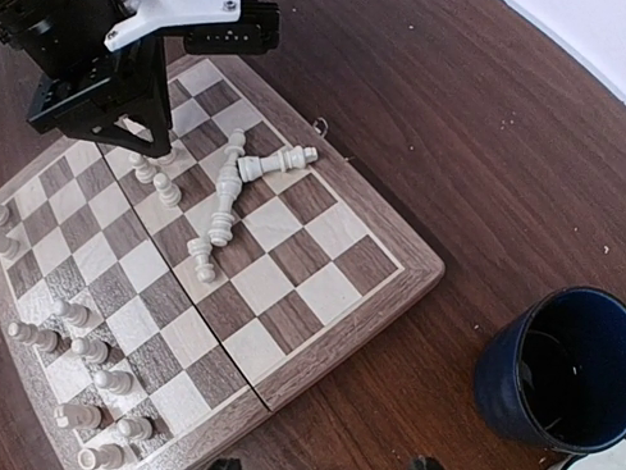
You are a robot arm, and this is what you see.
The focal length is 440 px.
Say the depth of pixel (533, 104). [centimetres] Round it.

36 centimetres

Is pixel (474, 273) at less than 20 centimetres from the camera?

no

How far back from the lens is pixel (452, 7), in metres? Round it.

0.41 metres

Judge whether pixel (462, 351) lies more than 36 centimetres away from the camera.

no

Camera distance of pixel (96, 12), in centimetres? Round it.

19 centimetres

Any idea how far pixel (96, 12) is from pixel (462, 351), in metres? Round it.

0.30 metres

